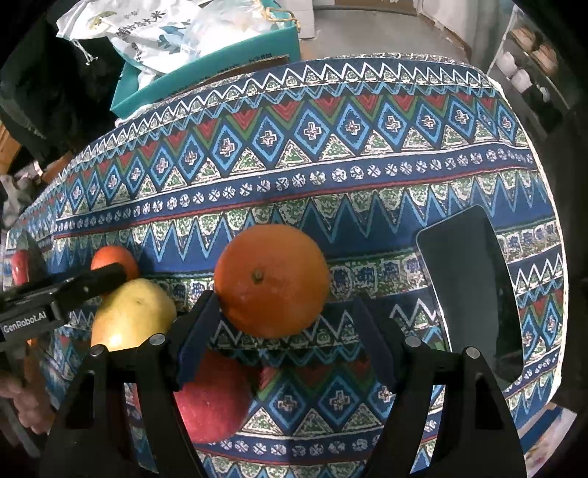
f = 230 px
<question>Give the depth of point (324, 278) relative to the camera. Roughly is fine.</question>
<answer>11 cm</answer>
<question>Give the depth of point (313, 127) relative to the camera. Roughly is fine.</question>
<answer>17 cm</answer>
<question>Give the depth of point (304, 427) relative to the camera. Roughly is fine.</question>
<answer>12 cm</answer>
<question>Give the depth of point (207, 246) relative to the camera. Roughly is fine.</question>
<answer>17 cm</answer>
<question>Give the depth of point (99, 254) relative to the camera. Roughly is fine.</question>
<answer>14 cm</answer>
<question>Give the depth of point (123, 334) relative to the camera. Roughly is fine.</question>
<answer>10 cm</answer>
